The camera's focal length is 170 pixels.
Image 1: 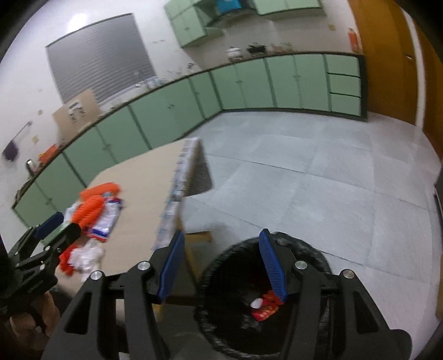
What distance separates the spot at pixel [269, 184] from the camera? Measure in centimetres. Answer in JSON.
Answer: {"result_cm": 105.6}
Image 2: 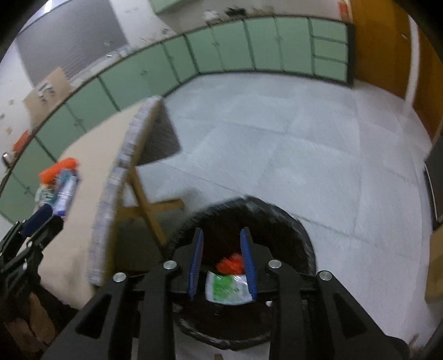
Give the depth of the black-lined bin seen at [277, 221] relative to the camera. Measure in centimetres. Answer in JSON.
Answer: {"result_cm": 35.9}
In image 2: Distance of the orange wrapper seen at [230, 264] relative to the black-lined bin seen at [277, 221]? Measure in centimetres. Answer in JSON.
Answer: {"result_cm": 20.7}
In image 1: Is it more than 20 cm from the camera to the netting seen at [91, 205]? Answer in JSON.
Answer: {"result": true}
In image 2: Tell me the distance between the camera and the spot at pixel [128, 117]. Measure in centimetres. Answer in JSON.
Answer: {"result_cm": 39.4}
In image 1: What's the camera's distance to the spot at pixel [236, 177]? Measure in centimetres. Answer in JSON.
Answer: {"result_cm": 121.0}
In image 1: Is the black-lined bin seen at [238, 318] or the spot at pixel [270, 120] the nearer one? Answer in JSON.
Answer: {"result": "black-lined bin seen at [238, 318]"}
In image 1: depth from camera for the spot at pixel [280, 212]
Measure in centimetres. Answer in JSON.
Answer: {"result_cm": 86.8}
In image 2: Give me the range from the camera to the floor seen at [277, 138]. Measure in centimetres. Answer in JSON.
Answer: {"result_cm": 95.0}
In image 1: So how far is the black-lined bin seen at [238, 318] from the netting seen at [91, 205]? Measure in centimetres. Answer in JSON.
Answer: {"result_cm": 52.1}
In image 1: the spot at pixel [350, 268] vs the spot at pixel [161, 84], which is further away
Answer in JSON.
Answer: {"result": "spot at pixel [161, 84]"}
